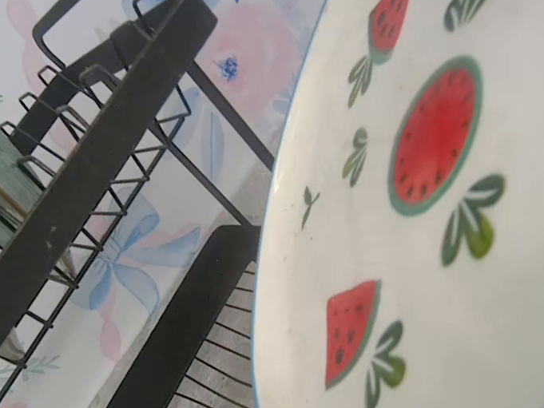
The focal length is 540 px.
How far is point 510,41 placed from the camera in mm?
124

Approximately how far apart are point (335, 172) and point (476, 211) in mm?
93

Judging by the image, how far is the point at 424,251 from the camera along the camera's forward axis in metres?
0.133

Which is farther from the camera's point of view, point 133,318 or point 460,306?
point 133,318

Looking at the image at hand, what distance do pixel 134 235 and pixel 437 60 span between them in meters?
0.533

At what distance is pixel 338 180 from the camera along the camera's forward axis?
20.0 centimetres

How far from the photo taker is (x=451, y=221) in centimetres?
12.5

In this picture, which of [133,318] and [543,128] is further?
[133,318]

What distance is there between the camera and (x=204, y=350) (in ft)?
1.657

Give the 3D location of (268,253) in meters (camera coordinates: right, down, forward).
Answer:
(-0.002, 0.022, 0.233)

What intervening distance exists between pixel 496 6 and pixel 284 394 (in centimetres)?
11.7

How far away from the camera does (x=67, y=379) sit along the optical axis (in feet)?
1.993

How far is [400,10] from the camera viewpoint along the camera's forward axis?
0.611ft

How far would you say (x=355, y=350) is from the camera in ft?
0.493

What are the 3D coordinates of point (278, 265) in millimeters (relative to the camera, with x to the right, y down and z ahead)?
(2, 25, 224)

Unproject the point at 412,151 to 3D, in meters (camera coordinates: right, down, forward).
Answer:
(0.039, -0.012, 0.154)

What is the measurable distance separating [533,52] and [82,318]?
0.591 meters

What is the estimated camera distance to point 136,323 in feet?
2.126

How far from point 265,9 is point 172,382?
44.7 cm
